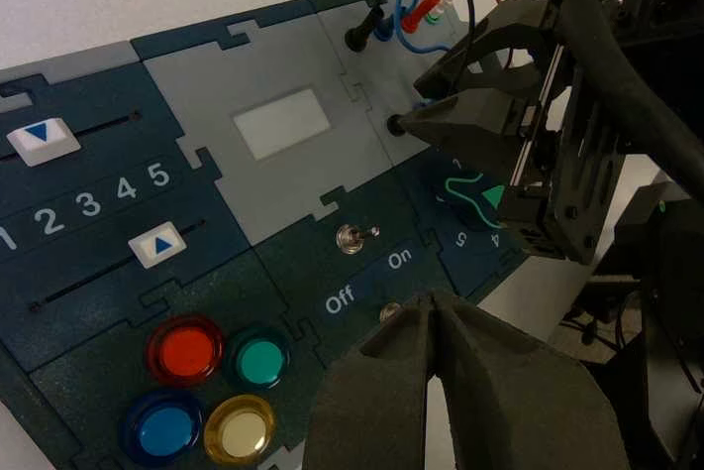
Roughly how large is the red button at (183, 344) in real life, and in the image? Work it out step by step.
Physical size ≈ 3.0 cm
Edge pixels: (180, 317), (189, 384)
Size in pixels = sqrt((189 - 180)^2 + (384 - 317)^2) = 68 px
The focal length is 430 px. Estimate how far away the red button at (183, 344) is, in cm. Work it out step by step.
Distance = focal length * physical size / size in pixels = 430 * 3.0 / 68 = 19.0 cm
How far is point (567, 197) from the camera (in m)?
0.15
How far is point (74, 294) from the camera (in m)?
0.18
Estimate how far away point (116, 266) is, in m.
0.18
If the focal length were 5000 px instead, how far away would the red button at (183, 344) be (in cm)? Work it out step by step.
Distance = focal length * physical size / size in pixels = 5000 * 3.0 / 68 = 220.6 cm
